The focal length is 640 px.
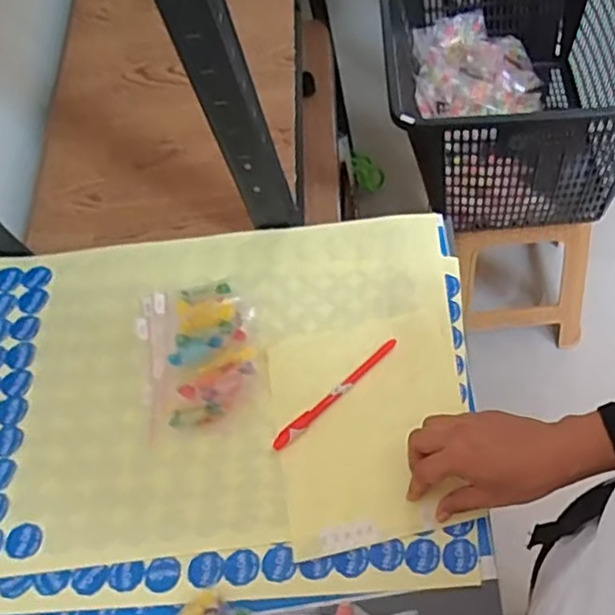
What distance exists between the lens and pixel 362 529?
1.665 feet

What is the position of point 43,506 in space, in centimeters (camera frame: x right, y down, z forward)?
(-20.9, 16.8, 57.7)

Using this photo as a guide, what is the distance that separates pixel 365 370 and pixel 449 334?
8.5cm

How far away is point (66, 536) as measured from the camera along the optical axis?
55.8cm

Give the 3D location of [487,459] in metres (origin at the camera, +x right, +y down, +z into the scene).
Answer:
(0.132, 0.113, 0.447)

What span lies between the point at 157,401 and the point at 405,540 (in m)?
0.248

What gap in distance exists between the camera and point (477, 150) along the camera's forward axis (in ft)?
2.926

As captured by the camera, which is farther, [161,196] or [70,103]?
[70,103]

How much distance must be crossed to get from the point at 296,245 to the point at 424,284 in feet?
0.438

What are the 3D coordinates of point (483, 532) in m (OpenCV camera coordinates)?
(0.141, 0.184, 0.485)

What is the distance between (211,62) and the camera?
526mm

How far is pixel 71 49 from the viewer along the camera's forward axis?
0.930m

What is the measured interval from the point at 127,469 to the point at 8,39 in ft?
1.696

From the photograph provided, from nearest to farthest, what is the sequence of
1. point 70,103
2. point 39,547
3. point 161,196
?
point 39,547 < point 161,196 < point 70,103

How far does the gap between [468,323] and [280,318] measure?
2.514ft

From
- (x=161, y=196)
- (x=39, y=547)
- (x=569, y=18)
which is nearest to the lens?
(x=39, y=547)

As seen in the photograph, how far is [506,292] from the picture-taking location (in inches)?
59.14

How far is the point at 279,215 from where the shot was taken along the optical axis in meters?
0.665

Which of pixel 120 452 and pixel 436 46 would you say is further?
pixel 436 46

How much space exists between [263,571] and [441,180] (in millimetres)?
655

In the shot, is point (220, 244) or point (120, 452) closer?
point (120, 452)

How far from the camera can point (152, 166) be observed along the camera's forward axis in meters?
0.806

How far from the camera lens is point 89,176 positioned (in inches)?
31.70
